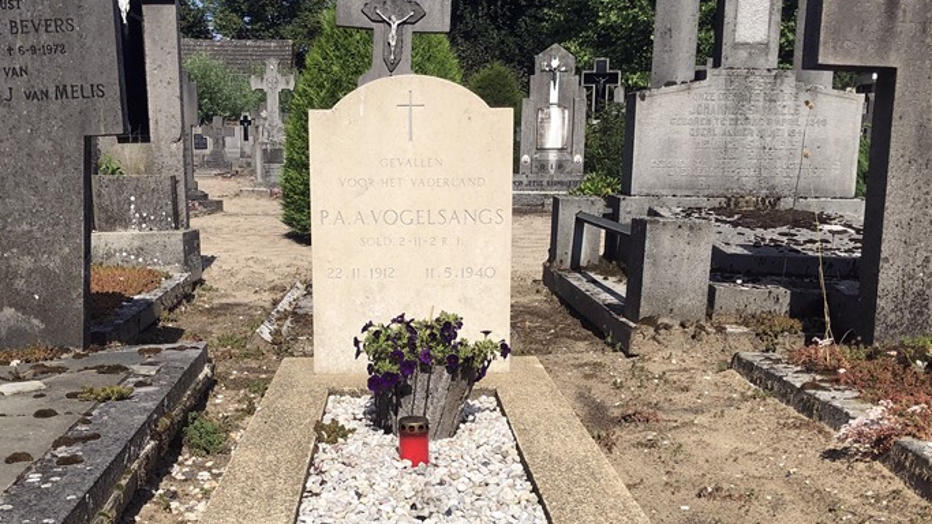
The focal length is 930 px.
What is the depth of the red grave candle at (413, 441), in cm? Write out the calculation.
Edges: (413, 416), (414, 466)
Real size ≈ 23.1 cm
Size in the image = √((414 − 413)² + (466 − 416)²) = 50 px
Distance = focal length × real size / size in the image = 930 × 23.1 / 50 = 429.7 cm
